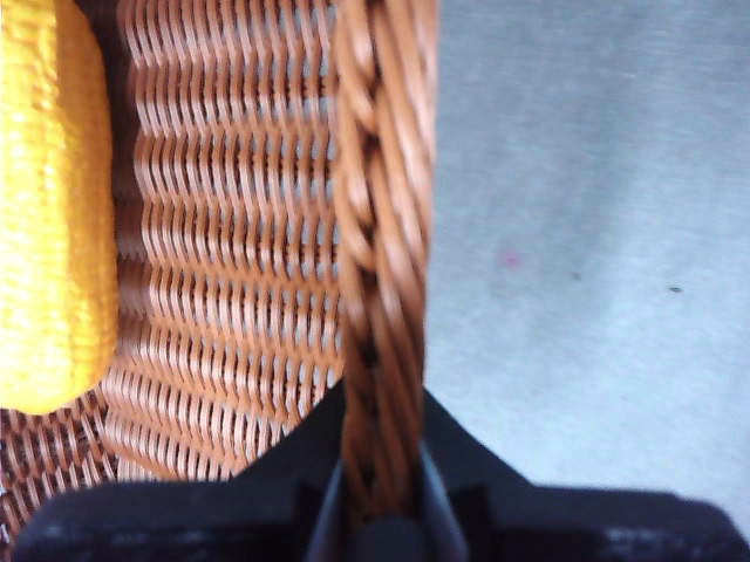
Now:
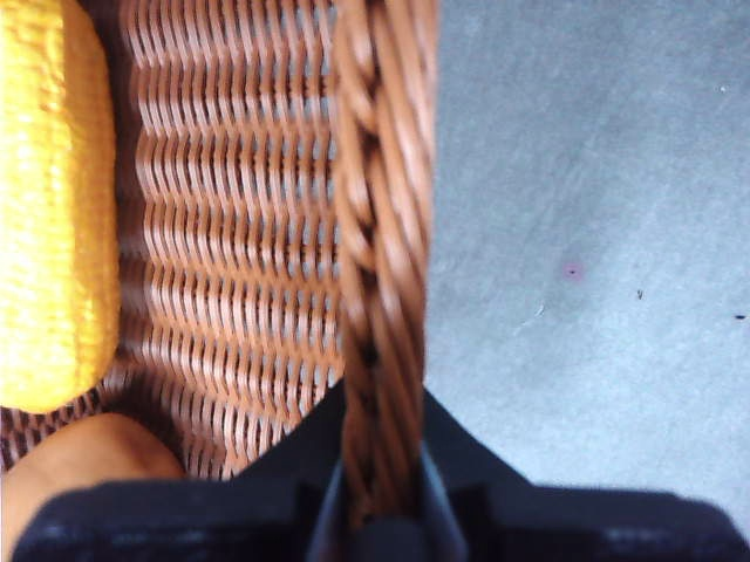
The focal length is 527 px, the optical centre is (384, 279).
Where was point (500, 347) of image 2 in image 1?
[452, 336]
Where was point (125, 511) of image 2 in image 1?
on the gripper
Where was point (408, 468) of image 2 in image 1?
on the gripper
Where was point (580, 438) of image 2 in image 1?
[536, 418]
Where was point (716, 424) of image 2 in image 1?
[665, 395]
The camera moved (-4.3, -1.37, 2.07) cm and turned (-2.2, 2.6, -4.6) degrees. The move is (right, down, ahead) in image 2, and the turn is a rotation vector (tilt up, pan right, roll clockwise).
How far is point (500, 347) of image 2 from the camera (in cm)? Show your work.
Match in image 1: (452, 336)
Lens distortion: small
Corrected for the turn = (452, 336) rotated by (2.2, -2.6, 4.6) degrees = (424, 320)
Parallax in x = 424 - 500 = -76 px
Pixels from centre = 424 - 384 = 40 px
Depth = (focal length * move right - pixels from centre * move ahead) / parallax = (527 * (-4.3) - 40 * 2.07) / (-76) = (-2266.1 - 82.8) / (-76) = -2348.9 / (-76) = 30.9 cm
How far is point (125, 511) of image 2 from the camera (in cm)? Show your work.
Match in image 1: it moves with the camera, so can't triangulate
Depth by eye ≈ 5.4 cm
